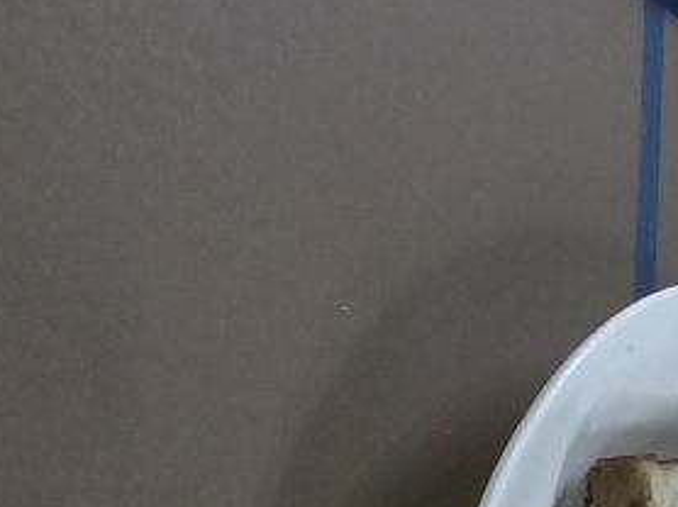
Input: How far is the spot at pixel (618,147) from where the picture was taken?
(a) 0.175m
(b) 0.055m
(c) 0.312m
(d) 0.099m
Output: (c) 0.312m
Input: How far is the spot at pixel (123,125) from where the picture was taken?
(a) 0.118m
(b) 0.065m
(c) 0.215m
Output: (c) 0.215m
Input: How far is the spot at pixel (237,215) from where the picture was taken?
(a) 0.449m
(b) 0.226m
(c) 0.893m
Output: (b) 0.226m
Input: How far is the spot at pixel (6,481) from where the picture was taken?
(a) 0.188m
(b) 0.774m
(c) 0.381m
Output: (a) 0.188m
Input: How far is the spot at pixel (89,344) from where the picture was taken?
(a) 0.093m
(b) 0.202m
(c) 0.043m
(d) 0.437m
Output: (b) 0.202m
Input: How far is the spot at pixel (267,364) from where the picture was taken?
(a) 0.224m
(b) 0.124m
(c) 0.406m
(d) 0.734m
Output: (a) 0.224m
